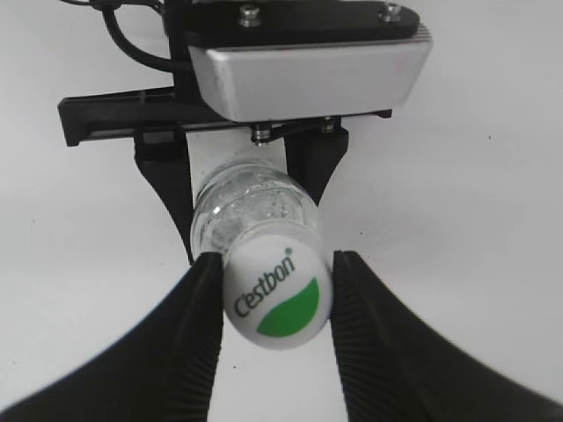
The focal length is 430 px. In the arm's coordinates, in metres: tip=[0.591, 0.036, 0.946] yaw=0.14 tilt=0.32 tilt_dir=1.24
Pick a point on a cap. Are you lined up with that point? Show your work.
Cap: pixel (277, 299)
Spot straight below the gripper: (279, 285)
Gap right in the picture ≈ -0.001 m
Gap up in the picture ≈ -0.003 m
Picture right, in the arm's axes = (cos(yaw), sin(yaw)) = (cos(0.14), sin(0.14)) = (0.990, 0.140)
Picture up, in the arm's axes = (-sin(yaw), cos(yaw)) = (-0.140, 0.990)
Move = gap right · picture right + gap up · picture up = -0.001 · (0.990, 0.140) + (-0.003) · (-0.140, 0.990) = (-0.001, -0.003) m
New position = tip + move = (0.591, 0.036) + (-0.001, -0.003) = (0.590, 0.033) m
Length of the move = √((-0.001)² + (-0.003)²) = 0.003 m
Lined up (within 0.02 m)? 0.003 < 0.02, so yes
